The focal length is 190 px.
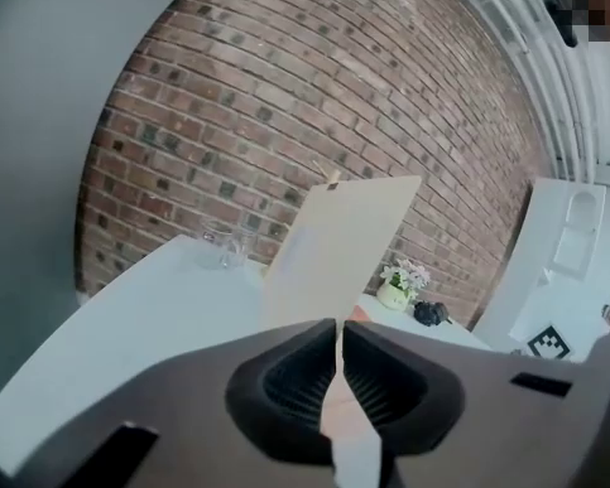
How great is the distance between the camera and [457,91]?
524 mm

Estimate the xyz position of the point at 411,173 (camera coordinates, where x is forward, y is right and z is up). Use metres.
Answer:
(0.610, 0.390, 0.264)

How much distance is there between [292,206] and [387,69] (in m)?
0.587

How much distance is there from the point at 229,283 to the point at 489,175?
4.182 ft

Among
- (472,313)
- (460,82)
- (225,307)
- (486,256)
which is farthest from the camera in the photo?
(472,313)

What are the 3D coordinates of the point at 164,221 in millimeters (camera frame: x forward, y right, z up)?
(506, -410, 59)

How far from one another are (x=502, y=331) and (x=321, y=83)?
1680 millimetres

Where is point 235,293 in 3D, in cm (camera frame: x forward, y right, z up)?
(39.9, -14.8, -10.4)

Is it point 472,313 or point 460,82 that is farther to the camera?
point 472,313

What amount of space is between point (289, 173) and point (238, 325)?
41.5cm

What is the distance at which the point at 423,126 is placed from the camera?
558 mm

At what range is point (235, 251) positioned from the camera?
485 mm

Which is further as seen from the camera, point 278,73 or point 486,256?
point 486,256

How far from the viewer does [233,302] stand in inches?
14.53

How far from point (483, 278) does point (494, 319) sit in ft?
1.028

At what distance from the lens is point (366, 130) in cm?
53.2

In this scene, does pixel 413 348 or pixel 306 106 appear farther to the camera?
pixel 306 106

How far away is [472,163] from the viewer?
2.150ft

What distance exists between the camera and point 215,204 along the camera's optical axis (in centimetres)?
52.3

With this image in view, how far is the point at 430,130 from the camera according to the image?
0.566 meters

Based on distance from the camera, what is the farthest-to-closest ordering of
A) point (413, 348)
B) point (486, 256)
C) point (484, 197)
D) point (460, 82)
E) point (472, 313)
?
point (472, 313) → point (486, 256) → point (484, 197) → point (460, 82) → point (413, 348)

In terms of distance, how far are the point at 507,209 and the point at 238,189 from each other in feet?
5.059

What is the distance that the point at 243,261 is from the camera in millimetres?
523
